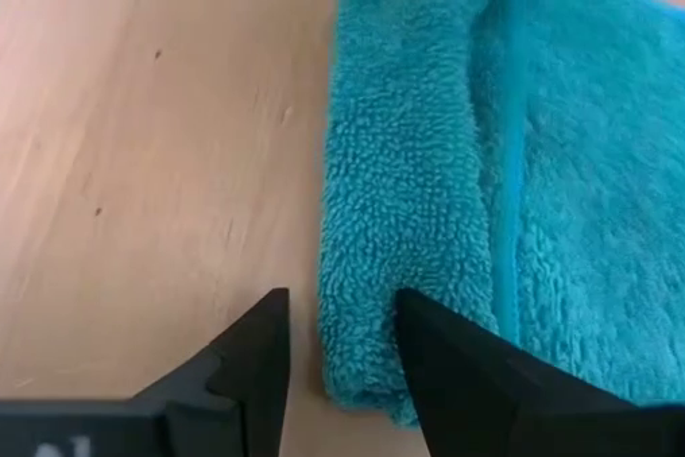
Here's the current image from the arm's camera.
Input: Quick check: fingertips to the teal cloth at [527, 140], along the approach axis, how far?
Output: 4 centimeters
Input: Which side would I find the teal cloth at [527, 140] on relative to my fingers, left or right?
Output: Right
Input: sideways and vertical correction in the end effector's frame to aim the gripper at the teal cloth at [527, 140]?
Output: Right by 6 centimeters, up by 4 centimeters
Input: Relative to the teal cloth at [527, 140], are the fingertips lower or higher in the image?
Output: Lower
